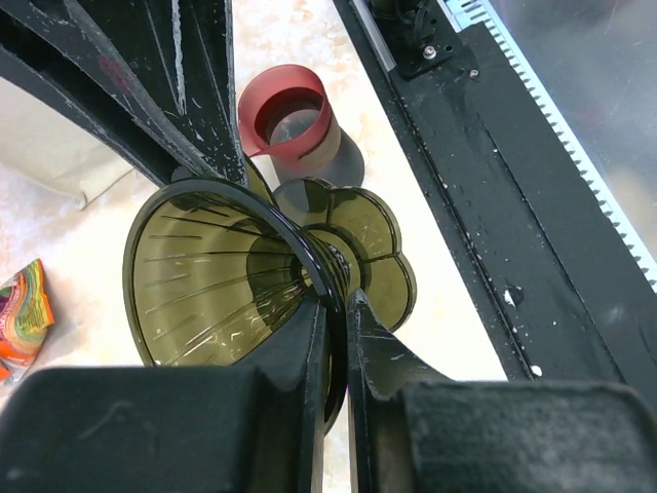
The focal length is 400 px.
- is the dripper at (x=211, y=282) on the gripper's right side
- No.
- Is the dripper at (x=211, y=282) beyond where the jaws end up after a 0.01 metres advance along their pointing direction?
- Yes.
